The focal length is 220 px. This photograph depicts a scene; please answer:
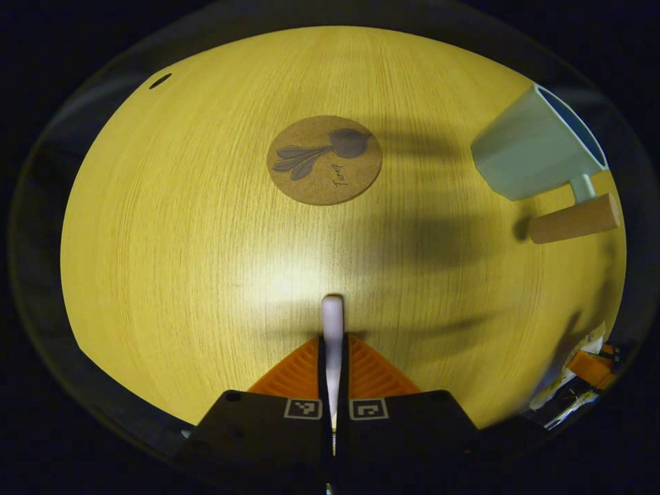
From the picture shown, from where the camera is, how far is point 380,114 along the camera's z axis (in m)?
0.163

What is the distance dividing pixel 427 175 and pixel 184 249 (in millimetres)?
213

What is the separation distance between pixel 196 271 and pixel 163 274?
4.4 cm

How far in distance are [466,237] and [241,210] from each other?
180 millimetres

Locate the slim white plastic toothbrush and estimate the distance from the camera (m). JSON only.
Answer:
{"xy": [332, 323], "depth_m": 0.140}

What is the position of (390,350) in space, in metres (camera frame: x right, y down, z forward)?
(0.046, 0.091, 0.149)

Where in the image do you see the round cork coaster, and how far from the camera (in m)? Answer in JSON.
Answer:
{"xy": [324, 160], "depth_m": 0.158}

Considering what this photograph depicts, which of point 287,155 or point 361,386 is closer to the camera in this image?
point 361,386

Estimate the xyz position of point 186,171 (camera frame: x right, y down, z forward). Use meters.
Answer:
(-0.135, -0.082, 0.164)

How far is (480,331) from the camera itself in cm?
14.7

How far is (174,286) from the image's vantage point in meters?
0.156

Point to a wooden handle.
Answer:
[577, 220]

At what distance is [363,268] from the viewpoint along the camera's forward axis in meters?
0.153

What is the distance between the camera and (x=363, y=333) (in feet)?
0.493

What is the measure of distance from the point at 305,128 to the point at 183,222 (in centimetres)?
13.8

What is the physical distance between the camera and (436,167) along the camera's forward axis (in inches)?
6.23

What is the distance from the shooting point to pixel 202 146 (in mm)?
165

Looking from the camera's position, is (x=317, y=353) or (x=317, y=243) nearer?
(x=317, y=353)

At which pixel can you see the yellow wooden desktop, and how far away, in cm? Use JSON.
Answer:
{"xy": [172, 240], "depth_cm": 15.9}

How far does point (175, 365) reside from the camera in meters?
0.148

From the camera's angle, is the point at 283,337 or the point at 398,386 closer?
the point at 398,386
